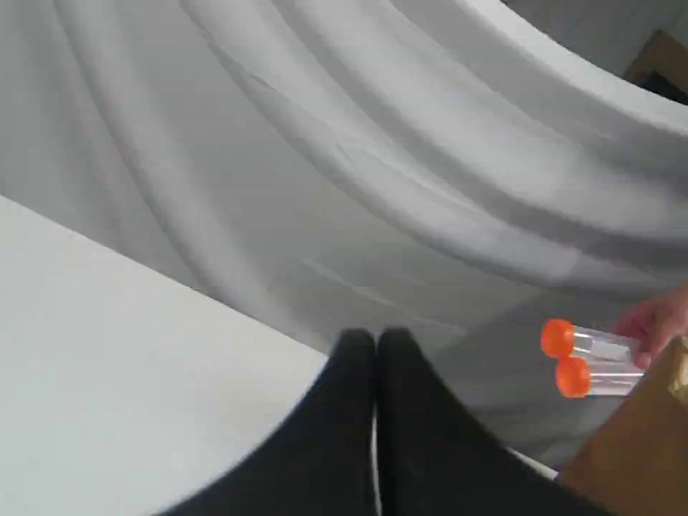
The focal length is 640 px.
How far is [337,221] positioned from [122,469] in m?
0.854

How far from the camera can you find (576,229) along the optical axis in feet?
4.090

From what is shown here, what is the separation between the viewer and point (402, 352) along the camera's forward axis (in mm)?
106

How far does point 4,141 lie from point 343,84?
622 mm

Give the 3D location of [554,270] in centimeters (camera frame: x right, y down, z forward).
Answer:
(41.9, 2.5, 127.5)

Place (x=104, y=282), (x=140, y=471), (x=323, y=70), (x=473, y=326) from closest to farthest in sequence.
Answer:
(x=140, y=471) → (x=104, y=282) → (x=323, y=70) → (x=473, y=326)

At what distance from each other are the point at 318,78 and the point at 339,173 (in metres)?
0.174

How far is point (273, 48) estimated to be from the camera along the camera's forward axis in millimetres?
1120

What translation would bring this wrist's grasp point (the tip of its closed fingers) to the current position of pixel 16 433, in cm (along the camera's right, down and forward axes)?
(-20.1, 8.2, 28.0)

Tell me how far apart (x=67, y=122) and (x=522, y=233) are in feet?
2.864

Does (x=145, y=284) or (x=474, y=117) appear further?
(x=474, y=117)

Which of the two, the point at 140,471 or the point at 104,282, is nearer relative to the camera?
the point at 140,471

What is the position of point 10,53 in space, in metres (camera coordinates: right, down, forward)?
(-0.577, -0.355, 1.134)

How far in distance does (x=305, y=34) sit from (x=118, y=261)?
2.046 ft

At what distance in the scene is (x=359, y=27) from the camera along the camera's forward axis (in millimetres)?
1104

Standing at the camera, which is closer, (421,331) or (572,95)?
(572,95)

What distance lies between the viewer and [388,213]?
1.224 m

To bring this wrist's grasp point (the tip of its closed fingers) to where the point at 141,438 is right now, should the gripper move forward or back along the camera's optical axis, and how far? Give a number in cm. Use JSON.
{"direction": "forward", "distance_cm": 33.6}

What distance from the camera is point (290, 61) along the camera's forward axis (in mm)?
1130

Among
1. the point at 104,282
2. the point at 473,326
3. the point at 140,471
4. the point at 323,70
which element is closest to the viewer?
the point at 140,471

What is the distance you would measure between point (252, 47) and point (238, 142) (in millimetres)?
173

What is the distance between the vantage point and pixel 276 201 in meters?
1.231

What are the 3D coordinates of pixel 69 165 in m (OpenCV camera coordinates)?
(-0.505, -0.172, 1.213)

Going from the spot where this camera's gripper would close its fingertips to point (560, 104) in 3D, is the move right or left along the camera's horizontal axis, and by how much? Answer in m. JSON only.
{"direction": "right", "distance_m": 0.389}

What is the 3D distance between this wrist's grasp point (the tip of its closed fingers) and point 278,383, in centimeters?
50.8

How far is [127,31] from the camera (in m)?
1.119

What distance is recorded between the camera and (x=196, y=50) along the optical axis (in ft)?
3.681
